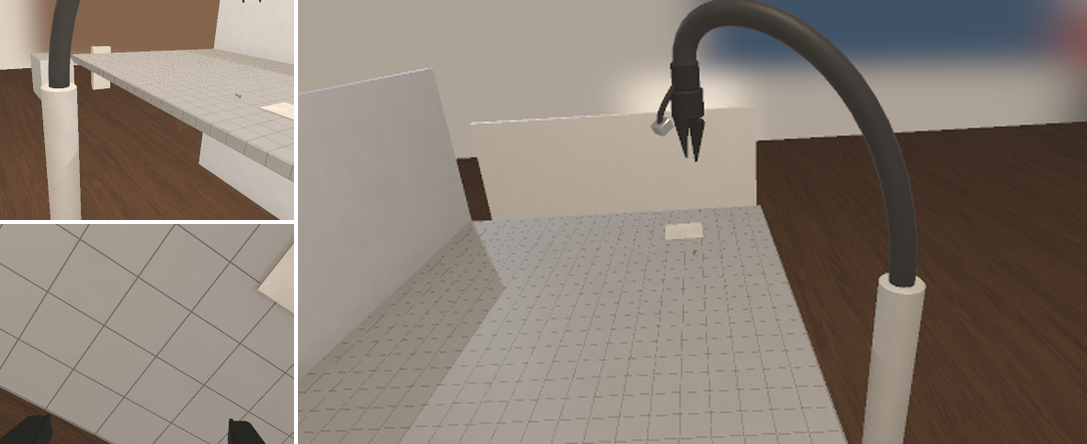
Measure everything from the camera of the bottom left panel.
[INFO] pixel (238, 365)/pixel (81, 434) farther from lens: pixel (81, 434)
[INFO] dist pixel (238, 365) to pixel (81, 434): 116 centimeters
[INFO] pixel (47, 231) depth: 33 centimeters
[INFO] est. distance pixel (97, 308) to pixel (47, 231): 6 centimeters
